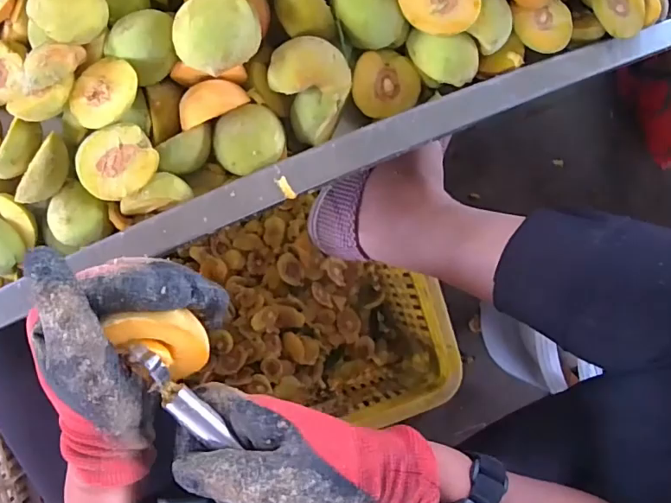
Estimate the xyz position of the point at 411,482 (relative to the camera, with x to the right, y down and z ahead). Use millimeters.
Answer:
(48, 124, 272)

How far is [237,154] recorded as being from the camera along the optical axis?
366mm

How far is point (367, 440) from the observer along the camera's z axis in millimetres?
278

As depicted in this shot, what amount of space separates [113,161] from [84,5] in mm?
114

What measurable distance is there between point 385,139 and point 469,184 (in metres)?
0.532

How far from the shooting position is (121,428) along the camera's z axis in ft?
0.845

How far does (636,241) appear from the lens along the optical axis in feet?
1.096

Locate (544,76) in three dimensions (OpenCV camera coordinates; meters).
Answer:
(0.182, -0.144, 0.404)

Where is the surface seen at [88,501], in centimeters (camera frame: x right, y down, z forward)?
(-13.6, 14.6, 25.8)

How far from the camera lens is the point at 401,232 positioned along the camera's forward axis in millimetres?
463

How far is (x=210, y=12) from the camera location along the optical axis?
0.313 metres

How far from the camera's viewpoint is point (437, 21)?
36.9 cm

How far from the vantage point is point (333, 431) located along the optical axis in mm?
278

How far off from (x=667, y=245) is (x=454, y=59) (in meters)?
0.207

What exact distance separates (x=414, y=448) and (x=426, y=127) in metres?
0.224

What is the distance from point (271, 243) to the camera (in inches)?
27.62
